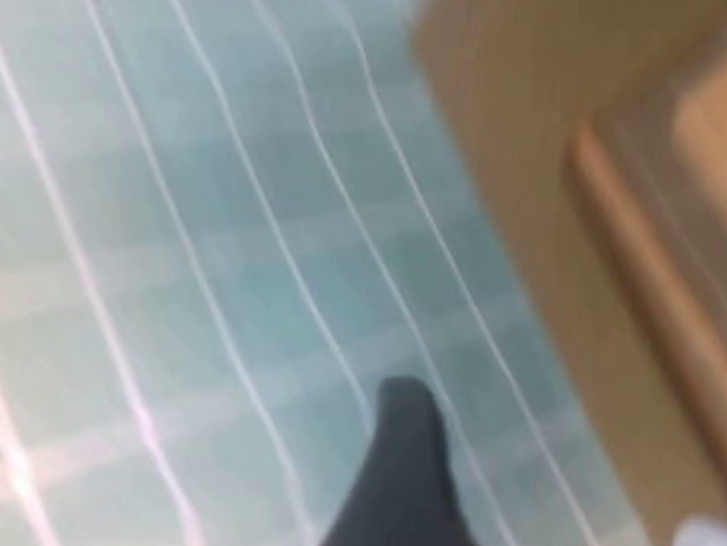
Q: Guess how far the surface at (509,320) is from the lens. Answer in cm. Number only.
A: 40.8
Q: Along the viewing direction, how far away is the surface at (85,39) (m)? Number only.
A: 0.336
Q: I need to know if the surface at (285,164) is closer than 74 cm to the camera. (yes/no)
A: yes
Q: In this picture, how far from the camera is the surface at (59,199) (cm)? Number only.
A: 30.4
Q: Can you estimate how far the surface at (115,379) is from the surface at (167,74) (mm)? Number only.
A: 124
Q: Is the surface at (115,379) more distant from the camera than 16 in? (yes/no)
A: no
